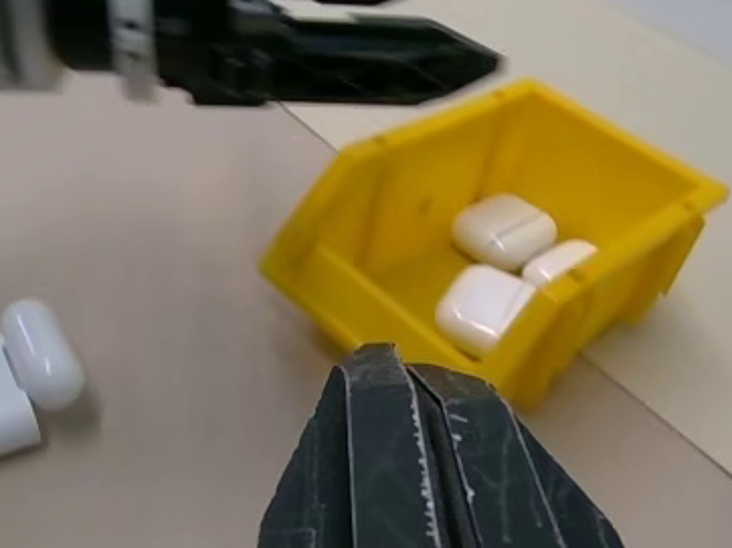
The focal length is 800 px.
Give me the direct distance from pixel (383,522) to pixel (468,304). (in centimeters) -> 29.3 cm
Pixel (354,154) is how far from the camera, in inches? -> 12.9 in
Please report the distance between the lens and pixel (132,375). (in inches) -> 12.3 in
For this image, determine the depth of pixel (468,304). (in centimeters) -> 35.1 cm
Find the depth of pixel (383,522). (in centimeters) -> 6.1 cm
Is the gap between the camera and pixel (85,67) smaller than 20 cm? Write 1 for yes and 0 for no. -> 0
